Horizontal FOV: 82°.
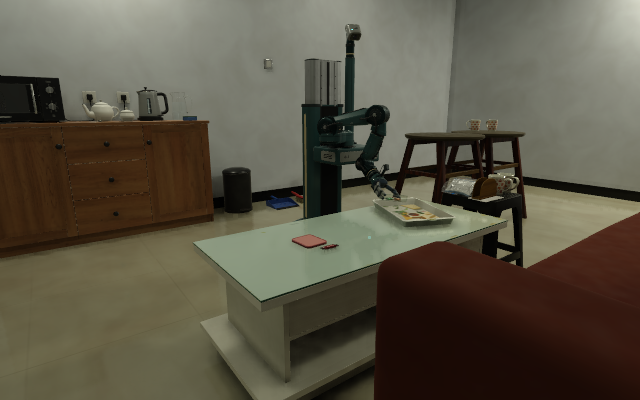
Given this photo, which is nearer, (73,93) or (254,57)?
(73,93)

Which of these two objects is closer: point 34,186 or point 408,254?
point 408,254

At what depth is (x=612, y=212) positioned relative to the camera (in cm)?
323.2

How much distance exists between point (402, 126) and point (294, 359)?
3.961 m

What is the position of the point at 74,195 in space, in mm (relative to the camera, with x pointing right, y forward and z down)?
(-1583, 2392, -29)

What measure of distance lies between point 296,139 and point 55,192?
83.36 inches

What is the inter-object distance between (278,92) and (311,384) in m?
2.991

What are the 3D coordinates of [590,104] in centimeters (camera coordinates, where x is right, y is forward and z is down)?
(277.8, 381.0, -98.1)

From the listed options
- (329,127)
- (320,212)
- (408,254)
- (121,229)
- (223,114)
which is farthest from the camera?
(223,114)

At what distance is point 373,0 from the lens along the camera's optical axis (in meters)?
4.044

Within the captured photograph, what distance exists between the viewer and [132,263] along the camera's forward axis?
7.134 ft

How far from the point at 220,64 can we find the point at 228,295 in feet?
8.062

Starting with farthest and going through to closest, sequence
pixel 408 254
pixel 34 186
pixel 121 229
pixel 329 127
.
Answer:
pixel 121 229
pixel 34 186
pixel 329 127
pixel 408 254

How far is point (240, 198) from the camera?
10.534 feet

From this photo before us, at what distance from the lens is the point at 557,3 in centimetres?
392.2

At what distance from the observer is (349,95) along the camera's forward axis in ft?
6.545

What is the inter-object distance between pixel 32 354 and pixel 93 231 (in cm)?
127.8

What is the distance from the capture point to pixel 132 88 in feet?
9.327

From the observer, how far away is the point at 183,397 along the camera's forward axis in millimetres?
1152

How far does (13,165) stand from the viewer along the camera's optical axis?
2.191m

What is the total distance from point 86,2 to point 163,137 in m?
1.058

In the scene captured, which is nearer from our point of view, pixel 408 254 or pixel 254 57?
pixel 408 254

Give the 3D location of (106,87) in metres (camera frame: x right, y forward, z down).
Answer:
(-1.578, 2.742, -0.832)
